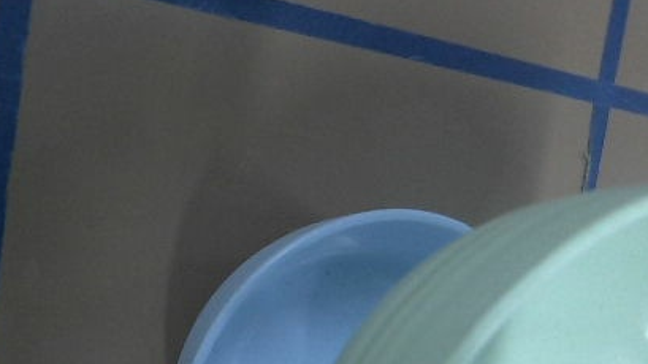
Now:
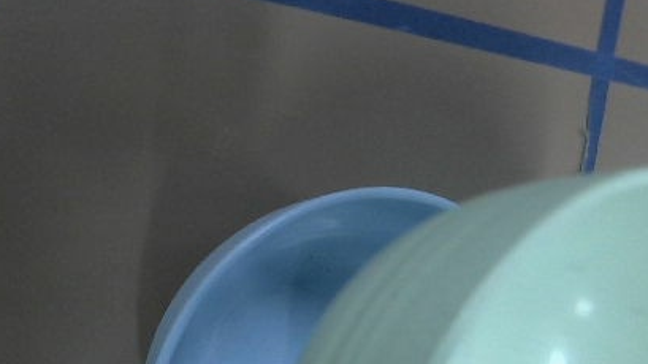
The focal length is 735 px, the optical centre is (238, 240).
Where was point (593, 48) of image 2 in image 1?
[594, 77]
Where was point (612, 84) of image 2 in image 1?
[613, 111]
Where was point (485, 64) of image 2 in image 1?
[493, 91]
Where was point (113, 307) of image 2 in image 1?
[143, 318]
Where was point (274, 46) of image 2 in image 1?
[297, 74]
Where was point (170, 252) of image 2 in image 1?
[197, 266]
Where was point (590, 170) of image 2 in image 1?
[591, 192]
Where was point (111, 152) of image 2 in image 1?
[144, 172]
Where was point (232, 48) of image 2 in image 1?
[257, 75]
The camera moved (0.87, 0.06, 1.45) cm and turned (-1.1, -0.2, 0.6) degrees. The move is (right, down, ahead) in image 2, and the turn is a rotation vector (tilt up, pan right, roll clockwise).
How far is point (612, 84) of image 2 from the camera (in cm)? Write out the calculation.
In image 1: (613, 111)
Lens distortion: small
With the camera's turn undone = (613, 111) rotated by (1.1, 0.2, -0.6) degrees = (616, 92)
Disparity in y = 92 - 84 = 8 px, too small to triangulate
Estimated depth ≈ 29.8 cm
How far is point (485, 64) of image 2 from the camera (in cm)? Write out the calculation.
In image 1: (493, 91)
Lens distortion: small
With the camera's turn undone = (493, 91) rotated by (1.1, 0.2, -0.6) degrees = (495, 73)
Disparity in x = 495 - 485 = 10 px
Pixels from centre = 495 - 238 = 257 px
Depth = (focal length × move right - pixels from centre × move ahead) / disparity = (735 × 0.87 - 257 × 1.45) / 10 = (639.45 - 372.65) / 10 = 266.8 / 10 = 26.7 cm
